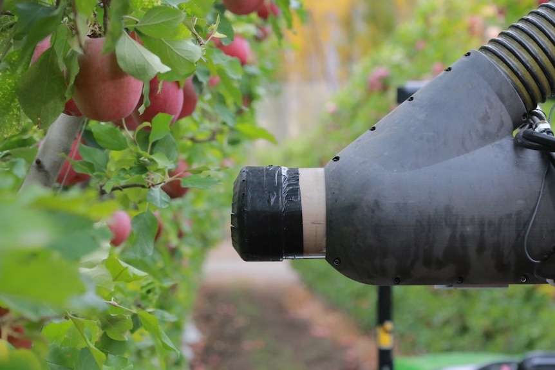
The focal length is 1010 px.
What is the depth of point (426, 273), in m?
0.982
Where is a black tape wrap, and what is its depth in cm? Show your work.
Location: (267, 213)
Edges: (266, 166), (268, 260)
Size in the image = sqrt((268 - 266)**2 + (260 - 166)**2) = 94 px
Physical size ~ 9.1 cm
Distance = focal length * physical size / size in the image = 1010 * 9.1 / 94 = 97.8 cm
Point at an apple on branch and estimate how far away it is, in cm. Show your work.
Location: (103, 85)
Edges: (85, 40), (119, 119)
Size in the image = sqrt((119 - 85)**2 + (119 - 40)**2) = 86 px
Physical size ~ 8.4 cm
Distance = focal length * physical size / size in the image = 1010 * 8.4 / 86 = 98.7 cm
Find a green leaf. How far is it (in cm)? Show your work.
Location: (42, 89)
Edges: (39, 125), (47, 49)
Size in the image = sqrt((47 - 39)**2 + (125 - 49)**2) = 76 px
Physical size ~ 7.5 cm
Distance = focal length * physical size / size in the image = 1010 * 7.5 / 76 = 99.7 cm
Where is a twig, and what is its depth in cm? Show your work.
Location: (129, 186)
Edges: (99, 191), (165, 183)
Size in the image = sqrt((165 - 99)**2 + (191 - 183)**2) = 66 px
Physical size ~ 7.9 cm
Distance = focal length * physical size / size in the image = 1010 * 7.9 / 66 = 120.9 cm
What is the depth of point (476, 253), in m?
0.970
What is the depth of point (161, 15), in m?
0.928
